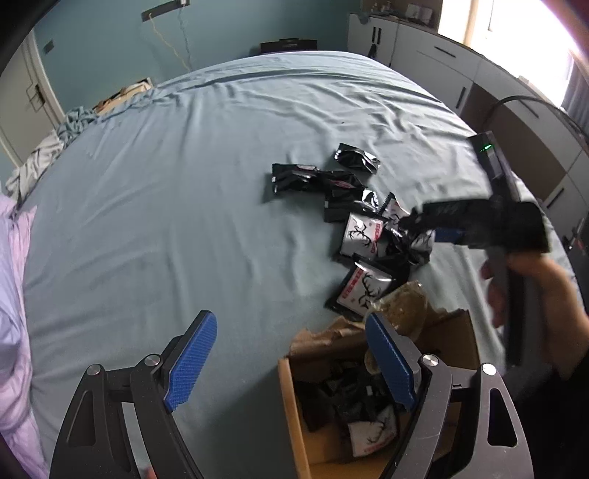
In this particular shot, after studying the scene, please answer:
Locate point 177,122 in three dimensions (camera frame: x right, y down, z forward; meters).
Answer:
(-0.270, -0.305, 0.425)

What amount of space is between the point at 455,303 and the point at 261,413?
0.877ft

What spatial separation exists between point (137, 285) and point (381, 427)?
32.7cm

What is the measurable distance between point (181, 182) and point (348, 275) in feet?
0.951

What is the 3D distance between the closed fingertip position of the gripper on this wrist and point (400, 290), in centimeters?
8.1

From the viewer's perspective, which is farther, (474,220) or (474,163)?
(474,163)

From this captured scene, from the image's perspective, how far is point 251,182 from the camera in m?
0.319

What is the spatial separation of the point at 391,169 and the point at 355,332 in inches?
11.65

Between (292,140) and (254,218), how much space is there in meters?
0.178

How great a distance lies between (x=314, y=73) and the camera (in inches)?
21.08

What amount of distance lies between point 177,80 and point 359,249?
0.906 m

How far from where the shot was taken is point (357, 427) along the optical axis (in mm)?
164

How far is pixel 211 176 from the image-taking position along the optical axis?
0.328 m

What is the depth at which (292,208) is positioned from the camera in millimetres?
297

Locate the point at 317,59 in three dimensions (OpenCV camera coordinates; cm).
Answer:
(9.6, -74.1, 63.7)

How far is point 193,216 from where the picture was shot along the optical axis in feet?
0.964

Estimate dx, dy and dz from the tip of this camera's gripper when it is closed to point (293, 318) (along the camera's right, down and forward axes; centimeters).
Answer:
(0.1, 3.5, 10.3)

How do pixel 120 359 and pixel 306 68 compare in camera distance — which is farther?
pixel 306 68

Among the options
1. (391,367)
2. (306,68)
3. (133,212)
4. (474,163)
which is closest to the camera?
(391,367)

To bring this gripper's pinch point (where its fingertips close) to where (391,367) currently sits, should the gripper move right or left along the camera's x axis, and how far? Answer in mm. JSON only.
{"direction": "right", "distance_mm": 43}

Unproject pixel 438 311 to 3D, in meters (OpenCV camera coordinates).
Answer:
(0.133, 0.054, 0.170)

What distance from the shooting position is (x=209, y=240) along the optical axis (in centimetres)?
27.5

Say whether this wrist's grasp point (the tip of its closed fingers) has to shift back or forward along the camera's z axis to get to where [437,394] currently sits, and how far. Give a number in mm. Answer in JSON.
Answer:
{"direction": "back", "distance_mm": 77}

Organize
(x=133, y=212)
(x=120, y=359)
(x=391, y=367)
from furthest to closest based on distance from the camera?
1. (x=133, y=212)
2. (x=120, y=359)
3. (x=391, y=367)

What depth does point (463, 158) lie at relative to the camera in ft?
1.174

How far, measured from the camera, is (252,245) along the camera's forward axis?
27.2cm

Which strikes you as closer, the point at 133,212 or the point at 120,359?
the point at 120,359
